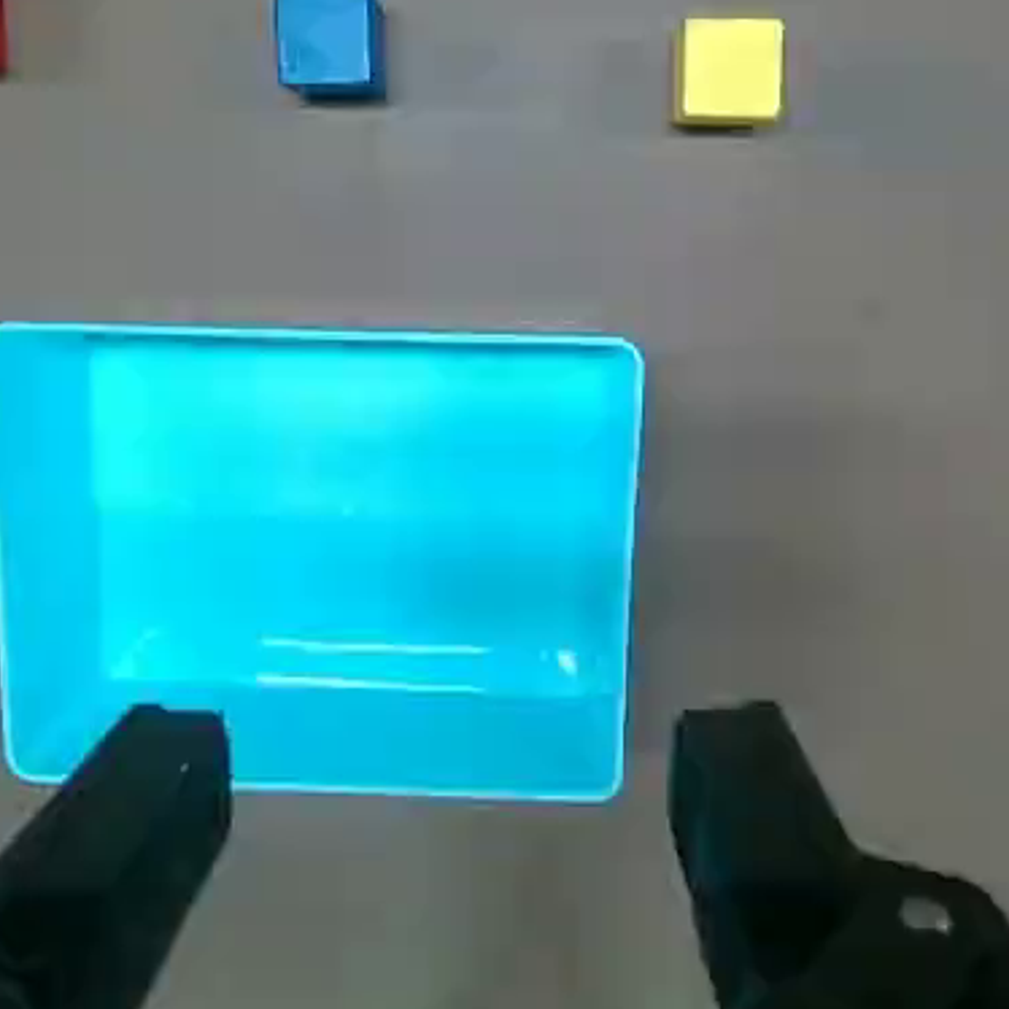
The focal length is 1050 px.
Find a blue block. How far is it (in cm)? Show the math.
Location: (327, 22)
Opposite edges: (276, 41), (381, 41)
Size in pixels = 381 - 276 = 105 px
Physical size ≈ 5.3 cm
Distance = focal length · physical size / size in pixels = 1050 · 5.3 / 105 = 53.0 cm
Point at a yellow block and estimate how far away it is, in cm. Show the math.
Location: (727, 55)
Opposite edges: (728, 20), (728, 125)
Size in pixels = 125 - 20 = 105 px
Physical size ≈ 5.2 cm
Distance = focal length · physical size / size in pixels = 1050 · 5.2 / 105 = 52.0 cm
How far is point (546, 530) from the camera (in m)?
0.615
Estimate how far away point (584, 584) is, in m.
0.620
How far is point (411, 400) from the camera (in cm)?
60.4
